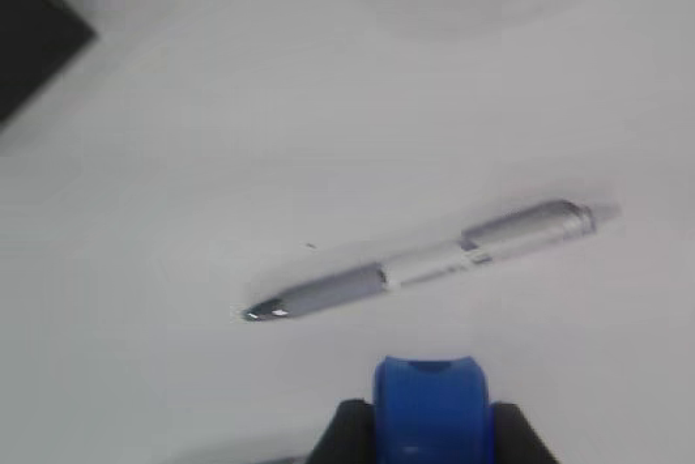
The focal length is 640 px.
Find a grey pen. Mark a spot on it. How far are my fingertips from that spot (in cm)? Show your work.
Where the fingertips would meet: at (430, 450), depth ~ 12.0 cm
Grey pen: at (541, 225), depth ~ 24.1 cm
Forward = object depth - fingertip depth = 24.1 - 12.0 = 12.1 cm
Right of the fingertips ~ 4.4 cm
Down from the fingertips ~ -5.3 cm
Straight-line distance = sqrt(forward**2 + right**2 + down**2) = sqrt(12.1**2 + 4.4**2 + (-5.3)**2) = 13.9 cm
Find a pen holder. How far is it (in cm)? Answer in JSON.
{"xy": [434, 417], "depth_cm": 10.1}
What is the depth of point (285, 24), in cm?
23.7
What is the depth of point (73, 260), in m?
0.239
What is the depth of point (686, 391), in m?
0.258
